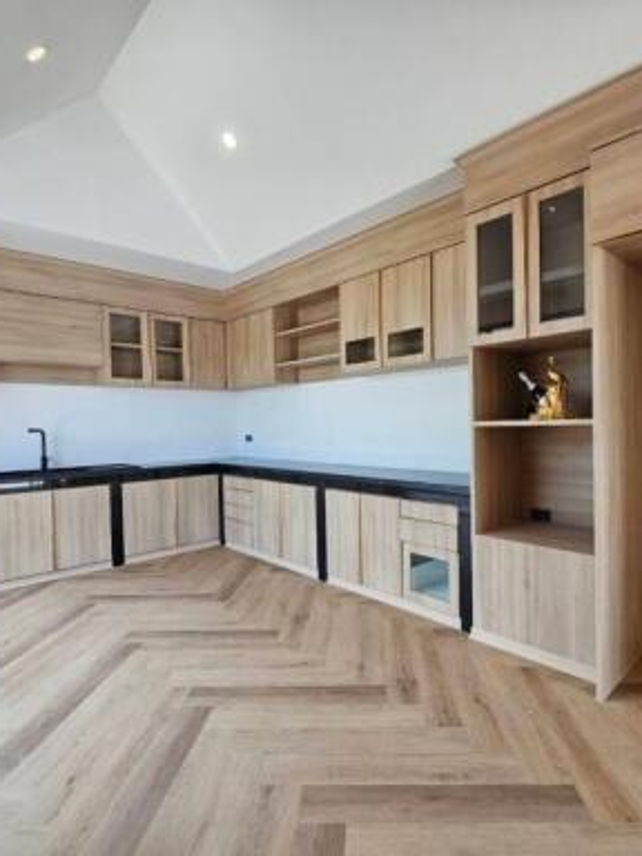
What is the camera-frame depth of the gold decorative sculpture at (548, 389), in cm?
255.3
